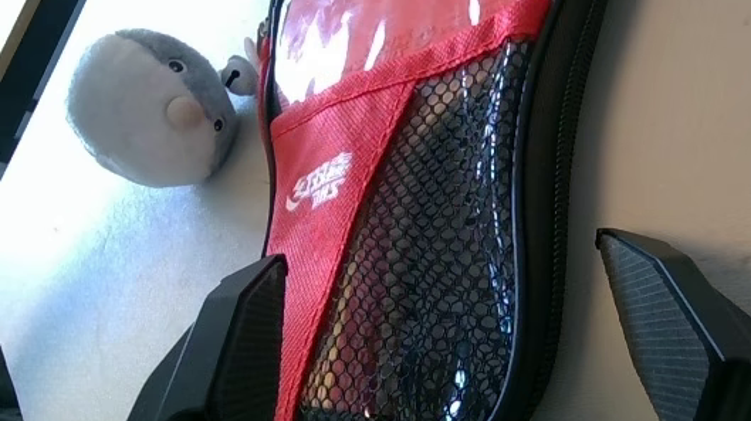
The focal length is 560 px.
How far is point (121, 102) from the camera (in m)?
0.244
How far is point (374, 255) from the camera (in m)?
0.162
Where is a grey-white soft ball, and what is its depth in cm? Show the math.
Pixel: (154, 105)
Endpoints: (134, 182), (176, 39)
Apparent size = √((176 − 134)² + (182 − 39)²) = 149 px
Real size ≈ 7.0 cm
Depth = focal length × real size ÷ apparent size = 560 × 7.0 ÷ 149 = 26.3 cm
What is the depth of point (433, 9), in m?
0.179
